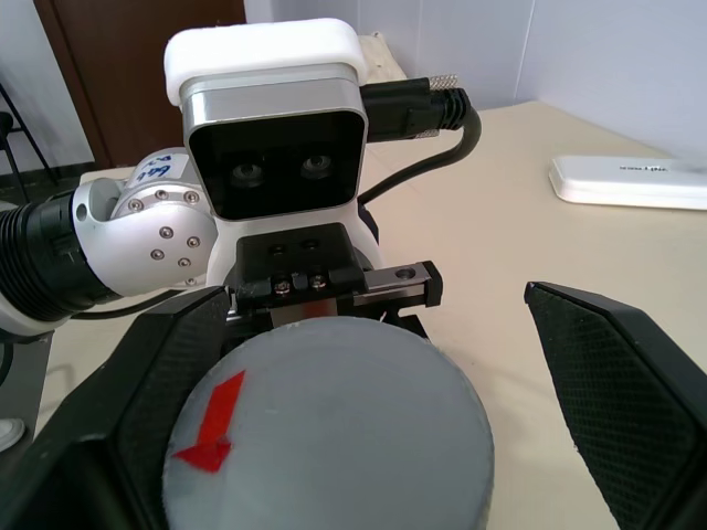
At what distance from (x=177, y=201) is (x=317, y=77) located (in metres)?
0.103

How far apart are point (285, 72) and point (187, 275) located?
0.123 meters

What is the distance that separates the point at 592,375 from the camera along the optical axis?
0.252 ft

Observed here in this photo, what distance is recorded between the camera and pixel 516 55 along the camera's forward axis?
0.821 m

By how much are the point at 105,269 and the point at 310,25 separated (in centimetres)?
13.9

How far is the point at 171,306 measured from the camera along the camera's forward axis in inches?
3.17

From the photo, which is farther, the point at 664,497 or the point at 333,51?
the point at 333,51

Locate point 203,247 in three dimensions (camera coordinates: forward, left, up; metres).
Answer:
(0.184, 0.060, 0.009)

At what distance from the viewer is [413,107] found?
0.403 feet

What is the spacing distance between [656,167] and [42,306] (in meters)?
0.590

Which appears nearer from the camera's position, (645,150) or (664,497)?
(664,497)

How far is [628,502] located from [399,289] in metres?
0.074

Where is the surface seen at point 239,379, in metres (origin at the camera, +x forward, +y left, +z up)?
(0.078, 0.019, -0.020)

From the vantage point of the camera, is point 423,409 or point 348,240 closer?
point 423,409

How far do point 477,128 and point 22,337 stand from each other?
0.218 meters

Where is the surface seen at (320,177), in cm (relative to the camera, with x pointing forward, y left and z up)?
(11.8, 0.7, 2.5)

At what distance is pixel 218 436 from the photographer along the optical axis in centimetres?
6.5

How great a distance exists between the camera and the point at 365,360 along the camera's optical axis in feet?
0.254

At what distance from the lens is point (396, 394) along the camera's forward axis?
0.072 metres

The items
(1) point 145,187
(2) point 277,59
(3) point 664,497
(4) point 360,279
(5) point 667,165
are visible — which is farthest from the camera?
(5) point 667,165

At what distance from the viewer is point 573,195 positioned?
1.575 feet

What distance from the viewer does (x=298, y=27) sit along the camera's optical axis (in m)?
0.096

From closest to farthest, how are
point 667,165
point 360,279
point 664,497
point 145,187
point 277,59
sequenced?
point 664,497
point 277,59
point 360,279
point 145,187
point 667,165
